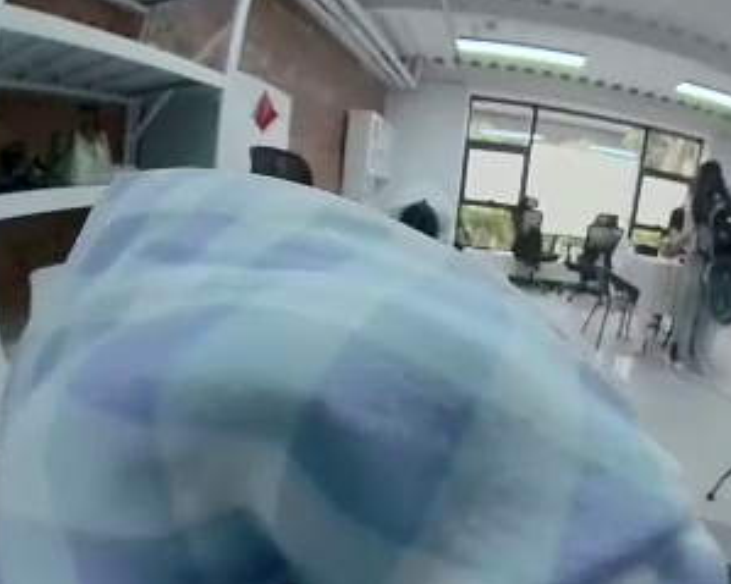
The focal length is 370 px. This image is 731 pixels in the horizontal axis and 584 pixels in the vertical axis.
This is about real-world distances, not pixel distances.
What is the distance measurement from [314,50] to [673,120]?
457.6 centimetres

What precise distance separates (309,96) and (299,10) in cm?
75.5

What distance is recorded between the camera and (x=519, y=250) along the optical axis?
4.685 meters

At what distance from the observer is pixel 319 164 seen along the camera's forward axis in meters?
3.894

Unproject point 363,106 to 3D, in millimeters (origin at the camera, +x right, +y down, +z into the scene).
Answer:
(-148, -2293, 4597)

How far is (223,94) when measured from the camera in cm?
151.9

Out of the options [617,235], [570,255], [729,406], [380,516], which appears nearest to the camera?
[380,516]

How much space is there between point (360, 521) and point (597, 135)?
555.0 cm

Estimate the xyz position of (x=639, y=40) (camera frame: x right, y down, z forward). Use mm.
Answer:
(2156, -2390, 2350)

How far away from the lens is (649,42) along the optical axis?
2.318 meters

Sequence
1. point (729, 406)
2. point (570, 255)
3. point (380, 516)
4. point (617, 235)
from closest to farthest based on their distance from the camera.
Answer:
point (380, 516)
point (729, 406)
point (617, 235)
point (570, 255)

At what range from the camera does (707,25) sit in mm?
1875

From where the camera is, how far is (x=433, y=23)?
11.636 ft

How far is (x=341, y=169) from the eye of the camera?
435.0 centimetres

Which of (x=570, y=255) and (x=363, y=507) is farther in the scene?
(x=570, y=255)

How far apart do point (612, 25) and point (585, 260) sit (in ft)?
8.588

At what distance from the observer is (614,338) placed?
2846 mm

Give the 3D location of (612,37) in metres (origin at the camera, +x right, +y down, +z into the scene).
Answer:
(1.916, -2.374, 2.443)

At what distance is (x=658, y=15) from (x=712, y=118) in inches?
104.71

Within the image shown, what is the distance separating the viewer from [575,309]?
3.625 meters

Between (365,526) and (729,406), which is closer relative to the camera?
(365,526)

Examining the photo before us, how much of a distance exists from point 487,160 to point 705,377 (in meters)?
3.942
